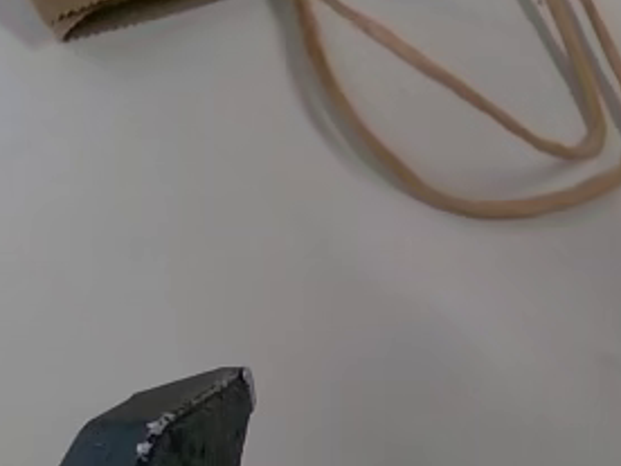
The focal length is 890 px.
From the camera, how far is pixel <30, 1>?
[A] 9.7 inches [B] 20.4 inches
[A]
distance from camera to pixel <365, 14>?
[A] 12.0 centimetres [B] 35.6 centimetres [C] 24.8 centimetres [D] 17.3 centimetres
[C]
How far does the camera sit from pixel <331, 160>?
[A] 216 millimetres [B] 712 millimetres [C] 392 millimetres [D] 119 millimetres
[A]
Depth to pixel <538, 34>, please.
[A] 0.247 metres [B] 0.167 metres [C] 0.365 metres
[A]
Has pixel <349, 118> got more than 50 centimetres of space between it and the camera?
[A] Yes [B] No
[B]
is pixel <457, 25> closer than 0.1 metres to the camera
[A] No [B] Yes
[A]
